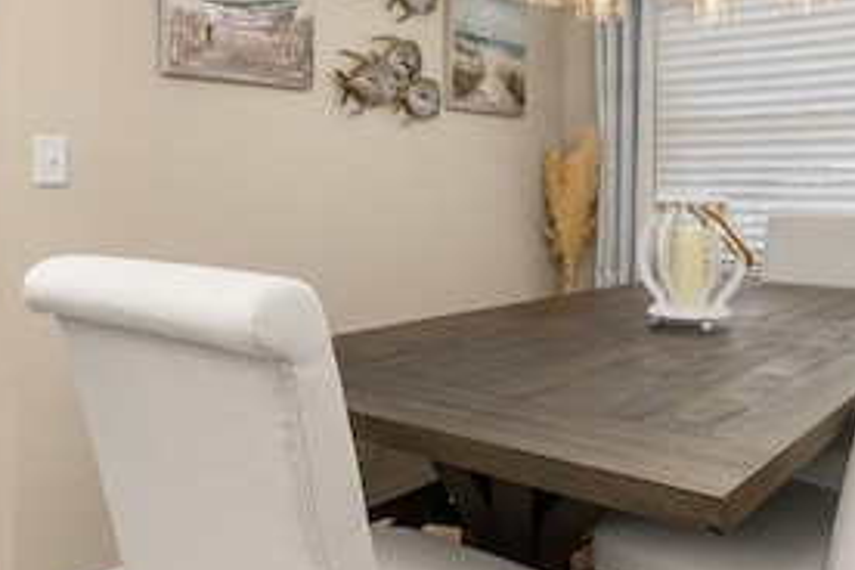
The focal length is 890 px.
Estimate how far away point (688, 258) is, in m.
2.19
